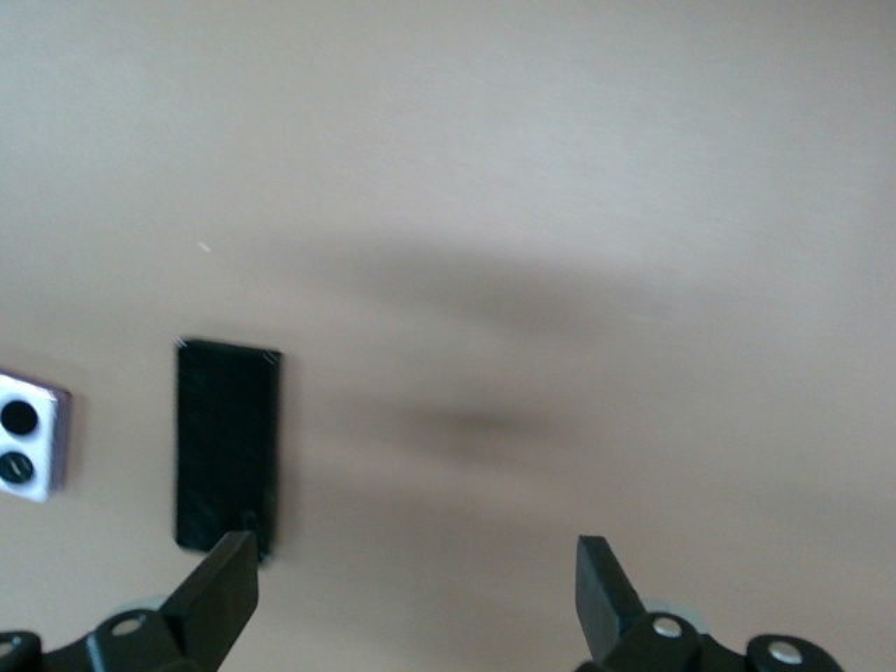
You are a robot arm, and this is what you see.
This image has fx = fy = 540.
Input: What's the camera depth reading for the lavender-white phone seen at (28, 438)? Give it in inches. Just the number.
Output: 15.1
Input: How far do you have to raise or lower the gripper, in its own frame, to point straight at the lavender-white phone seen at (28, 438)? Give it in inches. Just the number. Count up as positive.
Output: -1.0
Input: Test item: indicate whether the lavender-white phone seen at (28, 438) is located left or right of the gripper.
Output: left
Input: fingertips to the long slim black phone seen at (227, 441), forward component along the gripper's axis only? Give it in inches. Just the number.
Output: 7.9
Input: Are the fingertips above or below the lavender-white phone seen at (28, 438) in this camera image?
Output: below
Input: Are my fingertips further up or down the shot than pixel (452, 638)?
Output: up
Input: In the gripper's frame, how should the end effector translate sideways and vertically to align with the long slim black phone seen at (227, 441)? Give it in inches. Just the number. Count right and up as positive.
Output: -5.6, -0.9
